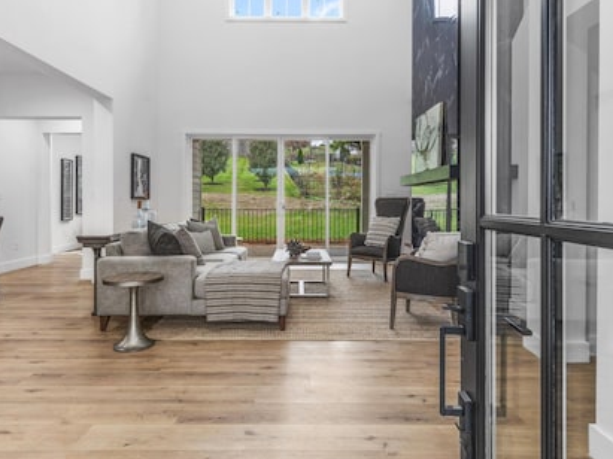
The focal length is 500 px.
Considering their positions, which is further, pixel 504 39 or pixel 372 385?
pixel 372 385

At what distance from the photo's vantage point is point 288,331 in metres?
3.89

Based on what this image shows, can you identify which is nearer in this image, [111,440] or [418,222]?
[111,440]

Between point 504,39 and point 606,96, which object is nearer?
point 606,96

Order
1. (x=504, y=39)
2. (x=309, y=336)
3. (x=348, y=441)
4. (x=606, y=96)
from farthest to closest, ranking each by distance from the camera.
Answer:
(x=309, y=336)
(x=348, y=441)
(x=504, y=39)
(x=606, y=96)

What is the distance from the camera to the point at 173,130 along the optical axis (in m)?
8.06

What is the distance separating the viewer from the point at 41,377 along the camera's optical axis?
9.63 ft

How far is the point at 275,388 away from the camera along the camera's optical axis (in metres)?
2.77

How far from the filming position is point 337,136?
8177mm

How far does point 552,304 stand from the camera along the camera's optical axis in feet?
2.12

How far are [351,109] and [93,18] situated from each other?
4141 mm

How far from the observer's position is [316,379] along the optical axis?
114 inches

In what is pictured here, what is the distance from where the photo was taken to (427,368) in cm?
308

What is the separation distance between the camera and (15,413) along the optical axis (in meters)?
2.46

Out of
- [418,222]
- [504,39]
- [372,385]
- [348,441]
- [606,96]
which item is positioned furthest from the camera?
[418,222]

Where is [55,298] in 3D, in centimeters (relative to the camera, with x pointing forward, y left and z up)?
(517, 259, -71)

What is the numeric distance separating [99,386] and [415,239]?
520cm

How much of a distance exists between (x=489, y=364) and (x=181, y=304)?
3.45 m

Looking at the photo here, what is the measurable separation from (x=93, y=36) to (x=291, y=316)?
3.81m

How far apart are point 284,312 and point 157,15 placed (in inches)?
241

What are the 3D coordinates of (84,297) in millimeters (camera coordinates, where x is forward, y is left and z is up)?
(5235, 2329, -705)

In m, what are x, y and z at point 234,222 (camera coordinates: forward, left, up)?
(8.40, 1.21, 0.12)

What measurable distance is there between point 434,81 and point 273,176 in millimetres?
3044
